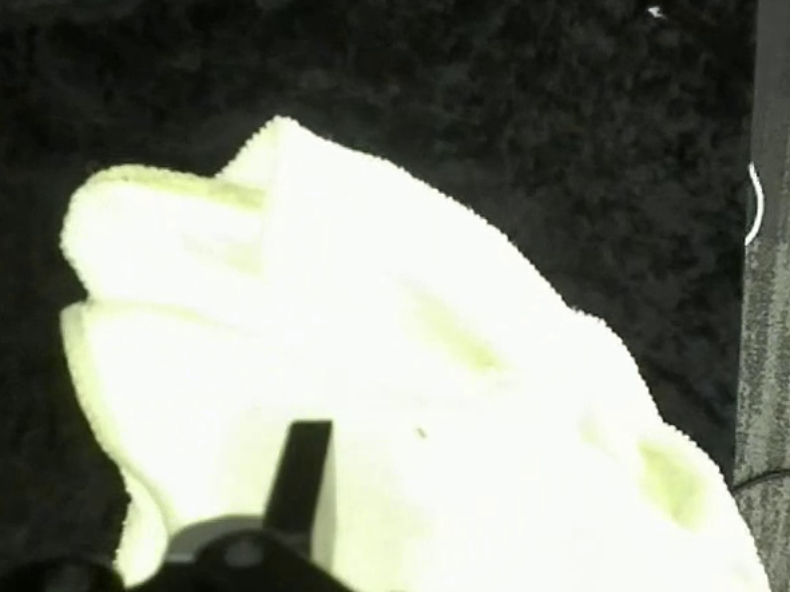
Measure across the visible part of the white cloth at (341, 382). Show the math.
Physical size: about 15.6 cm
Endpoints: (63, 316), (720, 474)
Apparent size = sqrt((720 - 63)^2 + (474 - 316)^2) = 676 px
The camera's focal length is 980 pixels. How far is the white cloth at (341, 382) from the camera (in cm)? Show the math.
Distance = focal length * physical size / apparent size = 980 * 15.6 / 676 = 22.6 cm
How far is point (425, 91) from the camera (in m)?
0.285
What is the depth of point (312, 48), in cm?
27.9
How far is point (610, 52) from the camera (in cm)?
29.9
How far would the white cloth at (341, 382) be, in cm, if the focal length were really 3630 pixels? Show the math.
Distance = focal length * physical size / apparent size = 3630 * 15.6 / 676 = 83.8 cm
